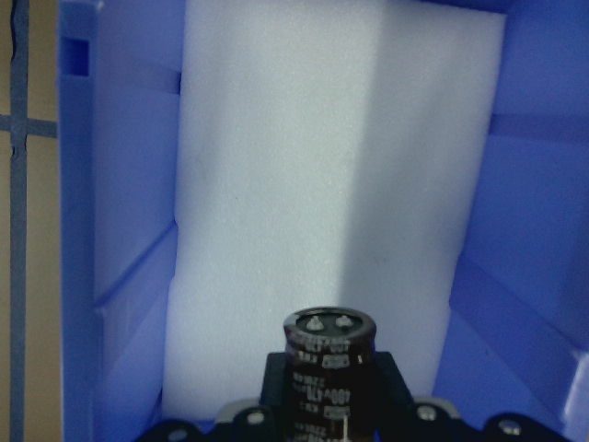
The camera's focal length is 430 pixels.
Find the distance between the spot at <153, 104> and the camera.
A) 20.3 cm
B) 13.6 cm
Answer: A
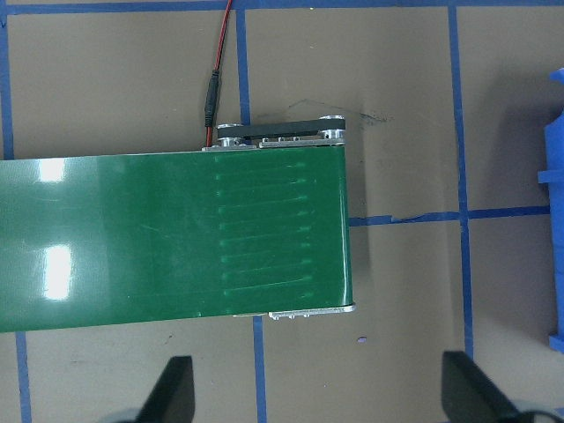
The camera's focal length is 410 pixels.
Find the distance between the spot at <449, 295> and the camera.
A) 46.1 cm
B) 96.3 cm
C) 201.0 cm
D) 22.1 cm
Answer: A
